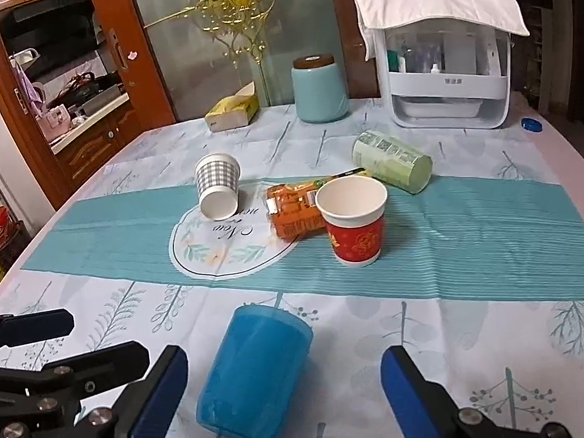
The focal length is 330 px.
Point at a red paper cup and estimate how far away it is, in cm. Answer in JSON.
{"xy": [352, 202], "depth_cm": 31.0}
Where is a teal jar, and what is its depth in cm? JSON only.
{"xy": [316, 76], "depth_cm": 56.0}
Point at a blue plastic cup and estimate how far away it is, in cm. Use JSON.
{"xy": [260, 359], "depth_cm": 22.9}
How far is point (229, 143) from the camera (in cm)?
65.4
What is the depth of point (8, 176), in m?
1.222
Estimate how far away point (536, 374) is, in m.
0.208
